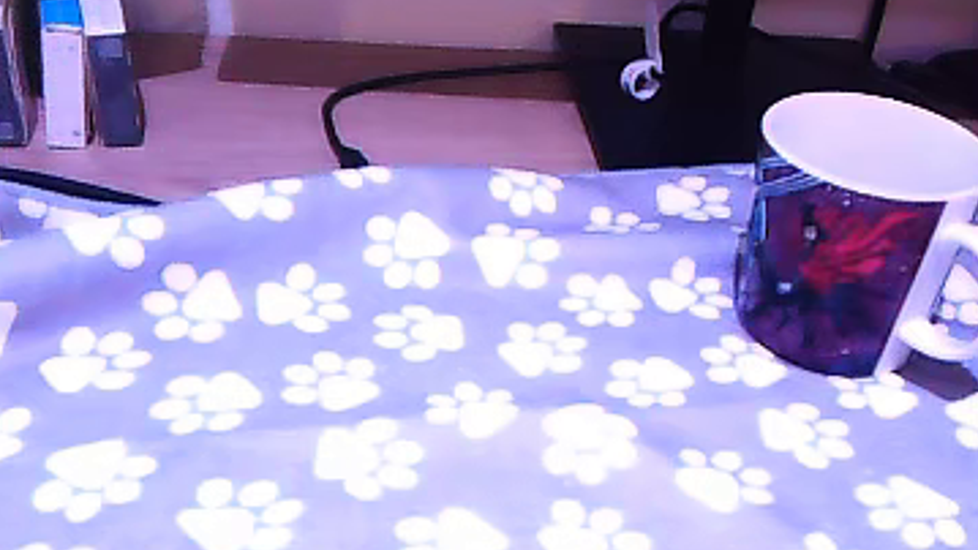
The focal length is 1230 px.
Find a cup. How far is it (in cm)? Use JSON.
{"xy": [867, 284], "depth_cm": 41.6}
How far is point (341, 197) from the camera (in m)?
0.469
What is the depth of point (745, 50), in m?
0.689
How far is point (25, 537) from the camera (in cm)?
33.3
